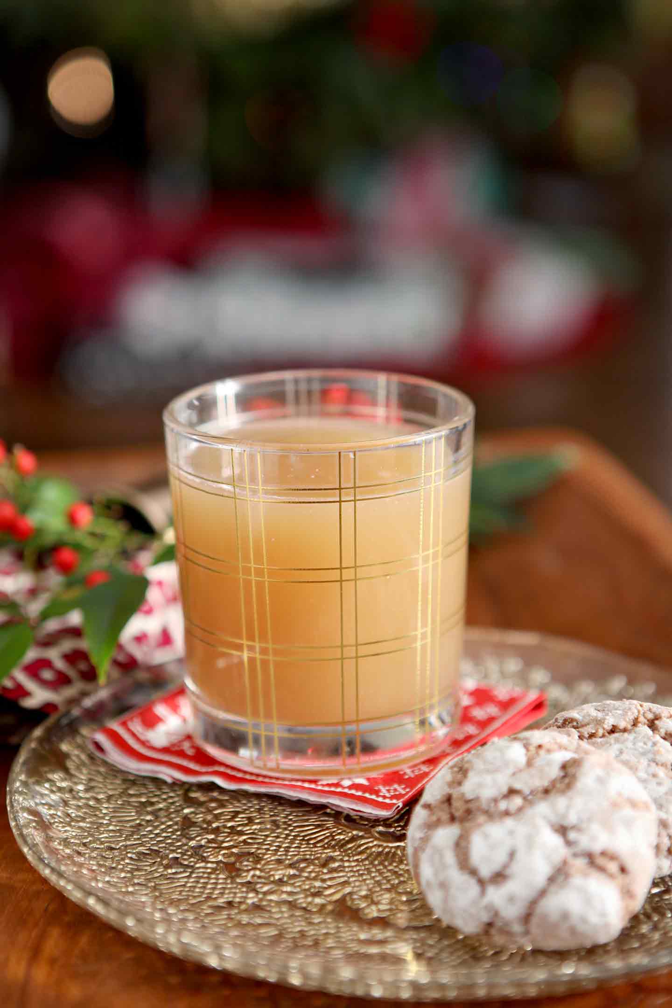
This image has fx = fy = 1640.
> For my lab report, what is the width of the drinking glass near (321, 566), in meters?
~0.078 m
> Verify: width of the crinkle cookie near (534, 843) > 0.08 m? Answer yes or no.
No
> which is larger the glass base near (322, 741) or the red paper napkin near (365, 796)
The red paper napkin
